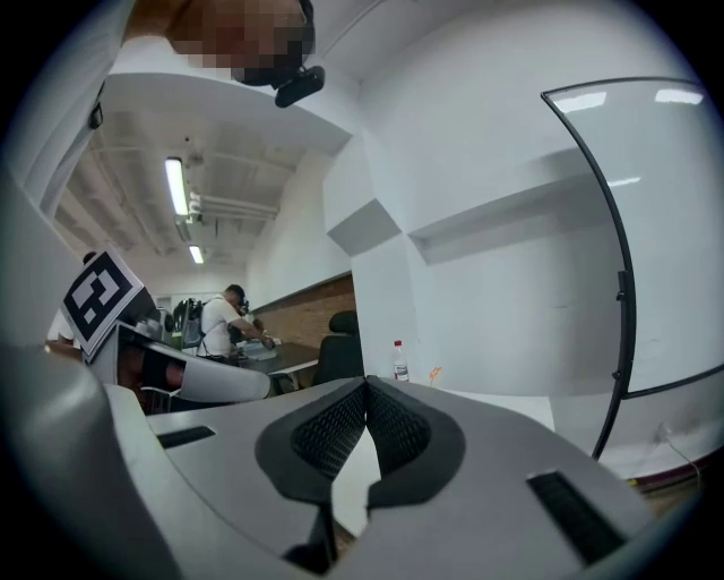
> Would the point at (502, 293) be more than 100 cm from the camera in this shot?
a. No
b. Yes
a. No
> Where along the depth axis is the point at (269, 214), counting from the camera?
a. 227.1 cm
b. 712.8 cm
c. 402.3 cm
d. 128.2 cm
a. 227.1 cm
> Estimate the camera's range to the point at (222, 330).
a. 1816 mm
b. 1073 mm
b. 1073 mm
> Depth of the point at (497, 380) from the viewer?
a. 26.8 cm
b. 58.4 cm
b. 58.4 cm
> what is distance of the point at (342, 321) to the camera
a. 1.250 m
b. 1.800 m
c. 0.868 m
a. 1.250 m
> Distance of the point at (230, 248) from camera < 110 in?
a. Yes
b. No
b. No
